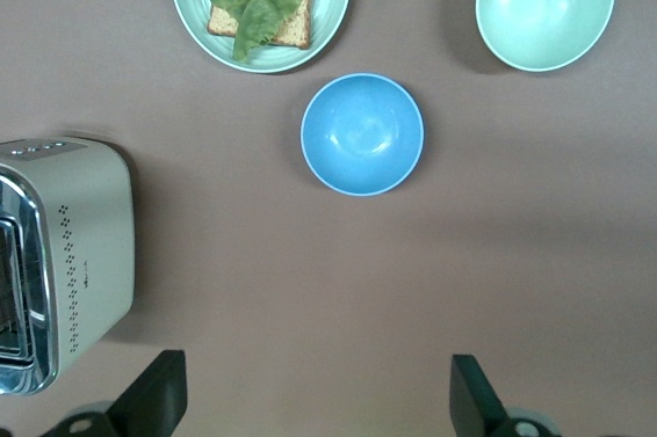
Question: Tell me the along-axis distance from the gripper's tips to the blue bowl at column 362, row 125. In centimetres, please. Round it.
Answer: approx. 39 centimetres

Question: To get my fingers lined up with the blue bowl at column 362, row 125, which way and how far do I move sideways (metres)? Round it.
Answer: 0.03 metres to the right

